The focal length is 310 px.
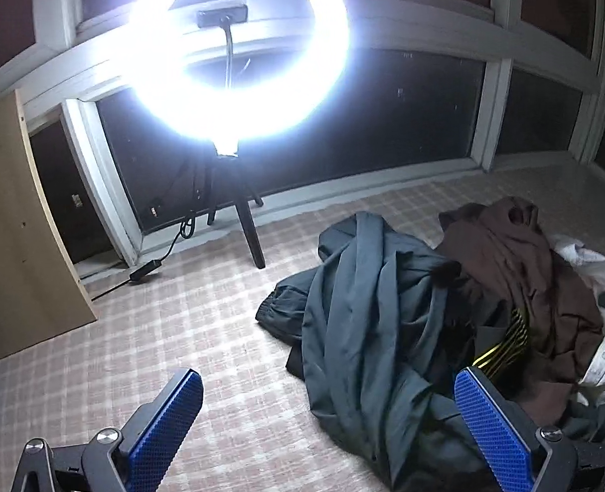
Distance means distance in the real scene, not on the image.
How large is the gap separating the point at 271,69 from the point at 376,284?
347 millimetres

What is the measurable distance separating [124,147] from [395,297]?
0.497m

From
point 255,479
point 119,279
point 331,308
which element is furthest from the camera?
point 119,279

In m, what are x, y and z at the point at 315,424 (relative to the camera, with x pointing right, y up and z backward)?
(0.011, -0.194, -0.291)

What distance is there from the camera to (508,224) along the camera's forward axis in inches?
14.94

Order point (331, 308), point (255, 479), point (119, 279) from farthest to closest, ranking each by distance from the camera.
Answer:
point (119, 279), point (331, 308), point (255, 479)

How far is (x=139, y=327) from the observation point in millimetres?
416

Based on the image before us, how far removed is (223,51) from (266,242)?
332 millimetres

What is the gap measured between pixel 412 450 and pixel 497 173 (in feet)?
2.662

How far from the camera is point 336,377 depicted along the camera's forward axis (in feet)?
0.956

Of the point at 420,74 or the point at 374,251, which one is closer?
the point at 374,251

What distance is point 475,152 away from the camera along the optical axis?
0.744 metres

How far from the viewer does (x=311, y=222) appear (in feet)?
1.905

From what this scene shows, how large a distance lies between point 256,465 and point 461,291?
321mm

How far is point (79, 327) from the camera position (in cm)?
41.9

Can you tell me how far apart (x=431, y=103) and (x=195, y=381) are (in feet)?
2.392

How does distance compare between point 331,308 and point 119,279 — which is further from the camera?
point 119,279

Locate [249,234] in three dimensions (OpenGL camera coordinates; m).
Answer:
(-0.083, 0.019, -0.474)

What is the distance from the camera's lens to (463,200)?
0.622 m

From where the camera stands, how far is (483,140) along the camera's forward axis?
0.707 m

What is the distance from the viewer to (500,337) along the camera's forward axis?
0.817 feet

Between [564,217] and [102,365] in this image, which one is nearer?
[102,365]

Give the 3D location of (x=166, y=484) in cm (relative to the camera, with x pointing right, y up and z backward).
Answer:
(-16.1, -25.7, -23.6)
